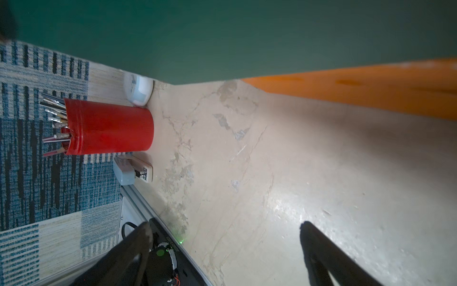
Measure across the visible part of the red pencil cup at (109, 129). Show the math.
Real size ≈ 9.9 cm
Endpoints: (109, 104), (109, 152)
Apparent size = 152 − 104 = 48 px
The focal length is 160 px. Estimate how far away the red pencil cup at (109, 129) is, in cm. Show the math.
Distance from the camera = focal length × real size / apparent size = 160 × 9.9 / 48 = 33.0 cm
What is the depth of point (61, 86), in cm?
37.7
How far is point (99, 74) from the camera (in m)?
0.42
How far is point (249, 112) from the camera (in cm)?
22.5
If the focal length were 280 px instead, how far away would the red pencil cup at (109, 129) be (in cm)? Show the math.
Distance from the camera = focal length × real size / apparent size = 280 × 9.9 / 48 = 57.8 cm
